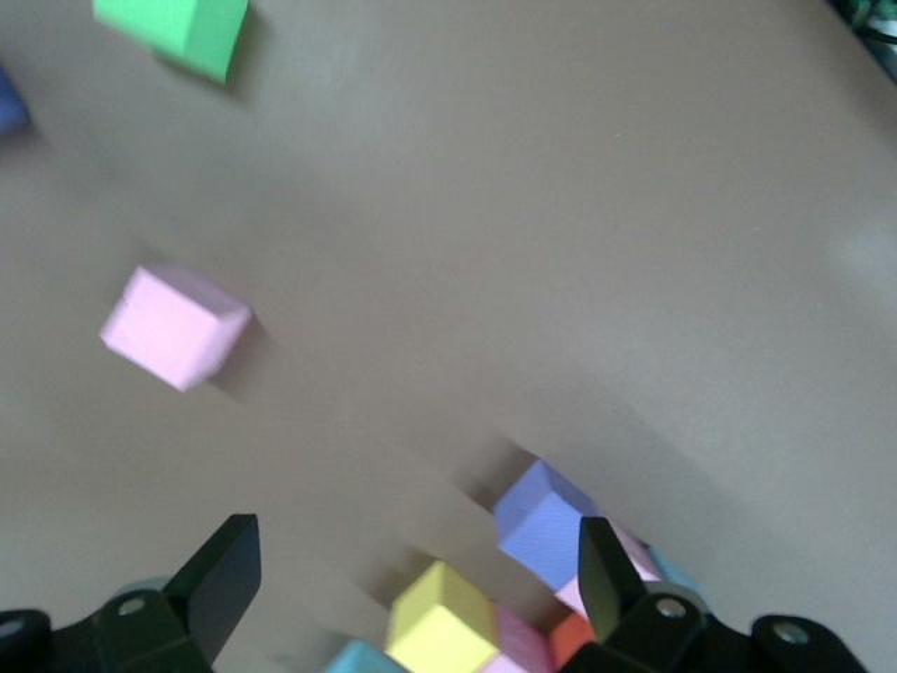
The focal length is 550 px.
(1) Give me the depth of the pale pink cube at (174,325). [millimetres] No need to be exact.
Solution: 373
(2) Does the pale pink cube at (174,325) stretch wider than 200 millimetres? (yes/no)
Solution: No.
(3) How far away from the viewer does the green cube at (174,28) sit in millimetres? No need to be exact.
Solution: 337
